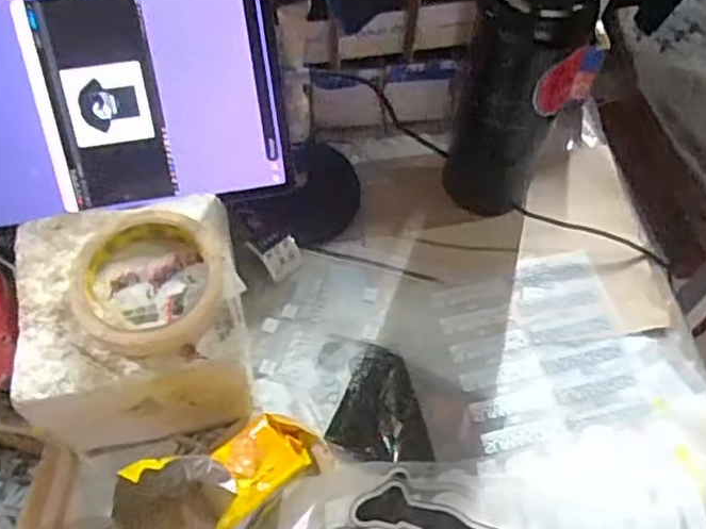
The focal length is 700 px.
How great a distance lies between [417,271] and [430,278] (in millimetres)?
12

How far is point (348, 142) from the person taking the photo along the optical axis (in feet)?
2.172

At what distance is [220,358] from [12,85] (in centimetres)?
22.9

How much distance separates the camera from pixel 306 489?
1.598 feet

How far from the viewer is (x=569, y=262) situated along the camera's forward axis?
1.964ft

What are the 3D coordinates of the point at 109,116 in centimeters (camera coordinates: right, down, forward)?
(-16.6, -10.1, 47.2)

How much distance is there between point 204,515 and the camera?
0.473m

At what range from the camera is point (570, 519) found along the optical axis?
0.498m

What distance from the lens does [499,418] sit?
527 mm

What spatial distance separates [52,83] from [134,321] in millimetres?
169

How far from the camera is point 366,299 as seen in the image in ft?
1.897

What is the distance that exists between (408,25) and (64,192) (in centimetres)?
30.4

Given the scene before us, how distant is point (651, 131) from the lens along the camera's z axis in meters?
1.257

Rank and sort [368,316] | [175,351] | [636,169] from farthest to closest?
[636,169]
[368,316]
[175,351]

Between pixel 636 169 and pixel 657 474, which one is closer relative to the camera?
pixel 657 474

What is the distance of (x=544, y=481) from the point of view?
1.678 feet

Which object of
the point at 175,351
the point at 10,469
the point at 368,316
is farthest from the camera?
the point at 368,316

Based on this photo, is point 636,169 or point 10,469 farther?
point 636,169

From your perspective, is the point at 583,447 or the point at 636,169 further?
the point at 636,169

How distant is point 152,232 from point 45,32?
145mm

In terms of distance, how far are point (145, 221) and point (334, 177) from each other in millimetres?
210

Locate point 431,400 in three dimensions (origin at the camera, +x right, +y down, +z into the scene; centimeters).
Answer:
(6.0, 10.3, 53.7)

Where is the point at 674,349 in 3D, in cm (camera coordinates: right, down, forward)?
(25.1, 6.6, 55.7)
